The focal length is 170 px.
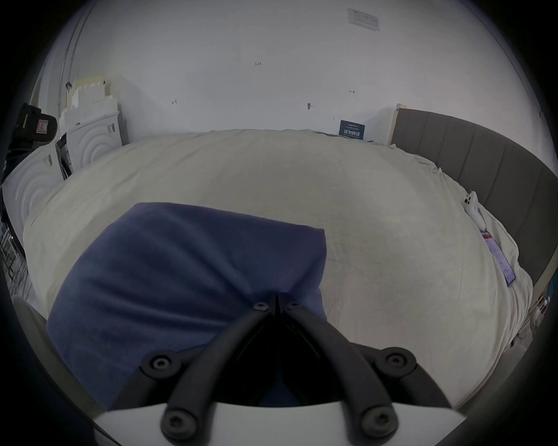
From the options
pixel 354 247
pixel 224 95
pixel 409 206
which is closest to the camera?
pixel 354 247

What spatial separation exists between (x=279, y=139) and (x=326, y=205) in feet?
1.446

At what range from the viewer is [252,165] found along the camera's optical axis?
328mm

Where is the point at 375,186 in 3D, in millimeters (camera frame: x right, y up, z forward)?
(196, 76, 294)

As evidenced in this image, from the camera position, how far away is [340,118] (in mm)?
893

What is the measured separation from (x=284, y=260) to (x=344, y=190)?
19.7 cm

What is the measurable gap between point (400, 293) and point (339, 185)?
20.9cm

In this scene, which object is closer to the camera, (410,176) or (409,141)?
(410,176)

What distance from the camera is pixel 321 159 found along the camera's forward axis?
0.386 m

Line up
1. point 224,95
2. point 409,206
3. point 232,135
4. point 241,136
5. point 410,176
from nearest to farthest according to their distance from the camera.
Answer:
point 409,206 < point 410,176 < point 241,136 < point 232,135 < point 224,95

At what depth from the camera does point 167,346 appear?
0.271ft

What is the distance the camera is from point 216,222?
5.14 inches

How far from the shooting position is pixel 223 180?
0.889ft

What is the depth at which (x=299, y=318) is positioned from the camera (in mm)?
72

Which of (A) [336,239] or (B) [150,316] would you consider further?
(A) [336,239]

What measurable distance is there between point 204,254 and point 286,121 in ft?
3.515

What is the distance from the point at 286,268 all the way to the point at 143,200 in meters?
0.266

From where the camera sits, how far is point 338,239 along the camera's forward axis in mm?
181

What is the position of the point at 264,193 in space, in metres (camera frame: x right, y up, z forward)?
(-0.023, 0.045, 0.245)

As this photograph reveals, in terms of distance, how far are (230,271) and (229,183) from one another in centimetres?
18.3

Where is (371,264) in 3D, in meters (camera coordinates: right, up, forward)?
(0.097, -0.044, 0.153)

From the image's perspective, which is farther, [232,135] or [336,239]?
[232,135]

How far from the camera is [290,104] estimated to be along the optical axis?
873 millimetres
